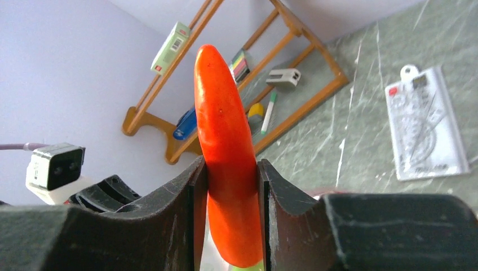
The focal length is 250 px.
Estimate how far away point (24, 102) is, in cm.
58.8
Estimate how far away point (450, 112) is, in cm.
33.9
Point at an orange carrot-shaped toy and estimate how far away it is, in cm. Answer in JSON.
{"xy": [223, 126], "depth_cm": 12.0}
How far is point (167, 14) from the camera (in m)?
0.702
